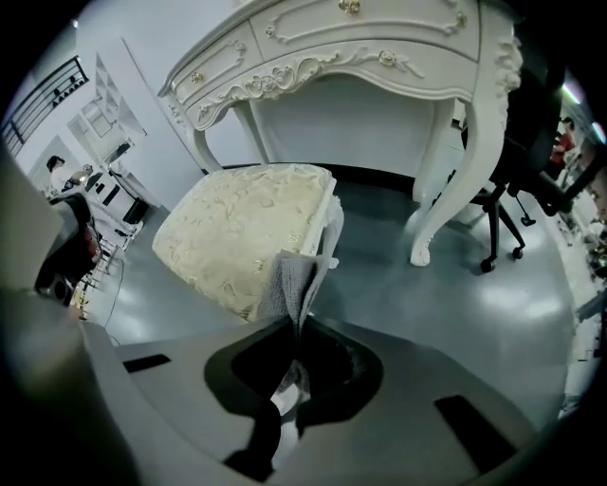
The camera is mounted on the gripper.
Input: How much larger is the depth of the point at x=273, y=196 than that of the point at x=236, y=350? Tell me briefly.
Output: Around 0.126 metres, I think.
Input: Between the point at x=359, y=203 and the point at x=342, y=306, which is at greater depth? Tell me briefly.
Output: Farther: the point at x=359, y=203
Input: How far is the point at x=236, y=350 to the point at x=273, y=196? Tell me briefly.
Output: Best guess: 0.170 metres.
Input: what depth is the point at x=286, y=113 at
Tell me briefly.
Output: Looks like 0.590 metres.
